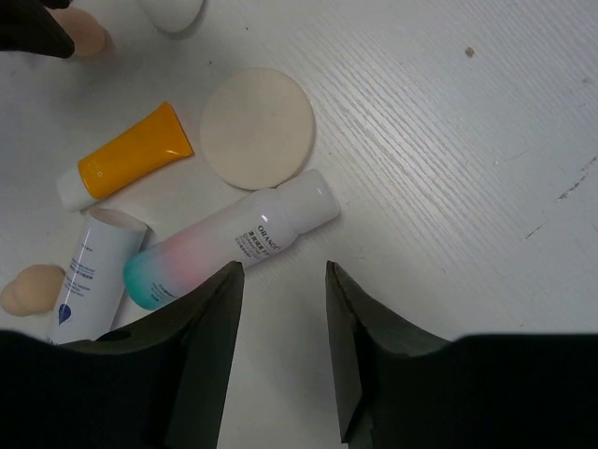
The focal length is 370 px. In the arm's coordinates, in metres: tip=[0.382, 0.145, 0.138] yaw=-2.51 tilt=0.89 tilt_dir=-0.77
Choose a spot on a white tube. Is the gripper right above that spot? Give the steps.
White tube: at (110, 238)
Where the gripper would land: (324, 249)
Offset right in the image ≈ -0.151 m
Offset up in the image ≈ 0.007 m
Image right, in the arm's axes = (cos(yaw), sin(yaw)) = (cos(-2.51), sin(-2.51)) = (-0.807, -0.590)
Image up, in the arm's axes = (-sin(yaw), cos(yaw)) = (0.590, -0.807)
Move = offset right × image right + offset up × image up = -0.151 × (-0.807, -0.590) + 0.007 × (0.590, -0.807) = (0.126, 0.083) m
Target = tip + move = (0.382, 0.145) + (0.126, 0.083) = (0.508, 0.228) m
Length of the move = √(0.126² + 0.083²) = 0.151 m
Lined up (within 0.02 m)? 0.151 ≥ 0.02, so no
